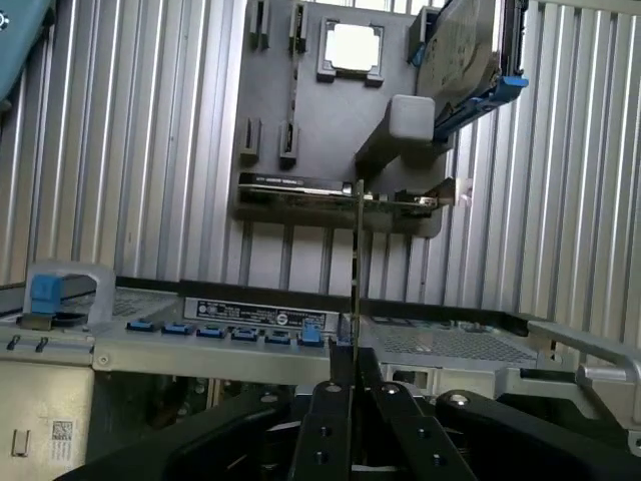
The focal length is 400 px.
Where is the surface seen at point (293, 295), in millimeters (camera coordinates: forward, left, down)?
(370, 24, 47)

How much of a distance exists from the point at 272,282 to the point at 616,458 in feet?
1.071

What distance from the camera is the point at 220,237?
1.252 ft

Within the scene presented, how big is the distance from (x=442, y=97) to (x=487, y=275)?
18.6 cm

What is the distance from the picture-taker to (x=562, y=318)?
0.406 metres

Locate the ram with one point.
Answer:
(357, 270)

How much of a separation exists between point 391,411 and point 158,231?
13.10 inches

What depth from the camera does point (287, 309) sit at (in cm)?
36.9

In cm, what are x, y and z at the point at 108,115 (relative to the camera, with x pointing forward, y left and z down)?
(37.3, 20.1, -12.3)

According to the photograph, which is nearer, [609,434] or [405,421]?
[405,421]

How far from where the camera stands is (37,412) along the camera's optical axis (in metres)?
0.208

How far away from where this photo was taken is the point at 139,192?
375mm

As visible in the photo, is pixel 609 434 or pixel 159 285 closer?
pixel 609 434

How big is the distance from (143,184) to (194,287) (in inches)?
4.36

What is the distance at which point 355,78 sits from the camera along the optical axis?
38.2cm

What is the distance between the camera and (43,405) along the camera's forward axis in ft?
0.683

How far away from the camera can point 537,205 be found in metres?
0.407

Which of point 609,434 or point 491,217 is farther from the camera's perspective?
point 491,217
